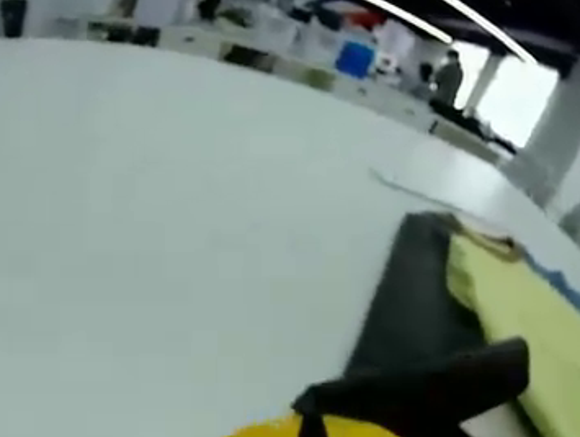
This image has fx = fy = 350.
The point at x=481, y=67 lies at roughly 206 inches from the camera.
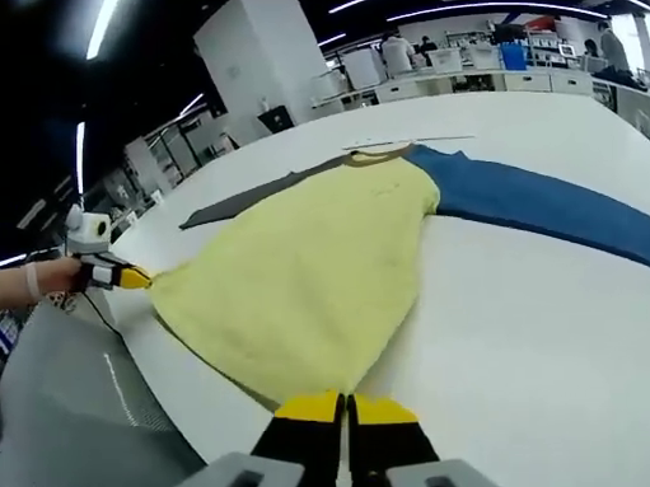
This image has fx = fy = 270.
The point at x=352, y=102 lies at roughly 108 inches from the camera.
